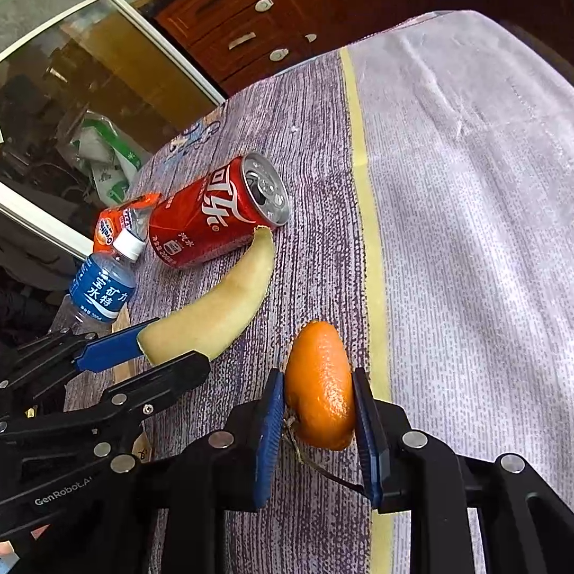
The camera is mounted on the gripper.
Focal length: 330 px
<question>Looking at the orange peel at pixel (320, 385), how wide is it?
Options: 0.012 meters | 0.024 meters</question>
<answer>0.024 meters</answer>
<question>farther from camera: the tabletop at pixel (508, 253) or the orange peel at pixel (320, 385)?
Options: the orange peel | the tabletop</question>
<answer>the tabletop</answer>
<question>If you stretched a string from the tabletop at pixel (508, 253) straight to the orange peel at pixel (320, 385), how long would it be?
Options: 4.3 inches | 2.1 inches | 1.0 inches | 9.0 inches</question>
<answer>4.3 inches</answer>
